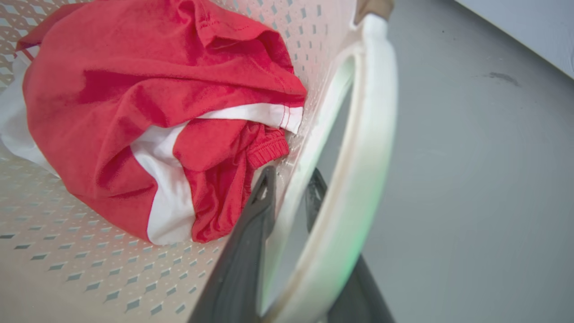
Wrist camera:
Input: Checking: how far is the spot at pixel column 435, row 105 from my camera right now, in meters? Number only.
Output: 0.359
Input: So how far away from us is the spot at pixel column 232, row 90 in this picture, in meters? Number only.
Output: 0.176
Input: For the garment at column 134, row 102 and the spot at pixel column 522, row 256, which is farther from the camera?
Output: spot at pixel column 522, row 256
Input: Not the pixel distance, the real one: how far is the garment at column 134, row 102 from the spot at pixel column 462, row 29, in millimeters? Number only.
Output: 500
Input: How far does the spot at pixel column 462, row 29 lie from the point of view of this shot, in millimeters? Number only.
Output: 365
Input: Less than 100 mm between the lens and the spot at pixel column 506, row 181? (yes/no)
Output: No.
